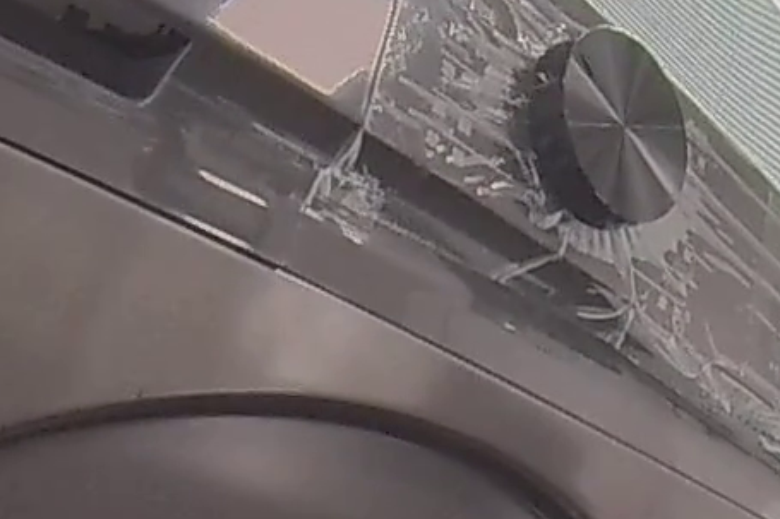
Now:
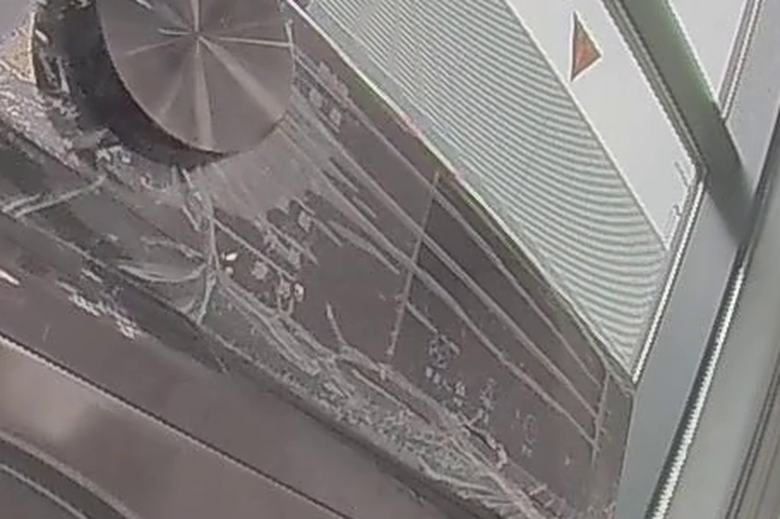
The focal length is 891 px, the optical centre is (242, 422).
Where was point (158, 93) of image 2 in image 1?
[602, 178]
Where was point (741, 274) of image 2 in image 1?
out of view
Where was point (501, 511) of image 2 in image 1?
out of view
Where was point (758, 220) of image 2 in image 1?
out of view
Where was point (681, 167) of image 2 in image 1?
out of view
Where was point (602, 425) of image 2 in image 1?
out of view
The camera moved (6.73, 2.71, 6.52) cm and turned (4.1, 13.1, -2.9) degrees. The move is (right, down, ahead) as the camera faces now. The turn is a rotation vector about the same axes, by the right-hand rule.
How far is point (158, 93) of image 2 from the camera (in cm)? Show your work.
Same point in image 1: (602, 178)
Lens distortion: too large to triangulate
Depth: about 19.3 cm
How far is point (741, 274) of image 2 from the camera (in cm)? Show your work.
Same point in image 1: out of view, so can't triangulate
Depth: about 199.9 cm
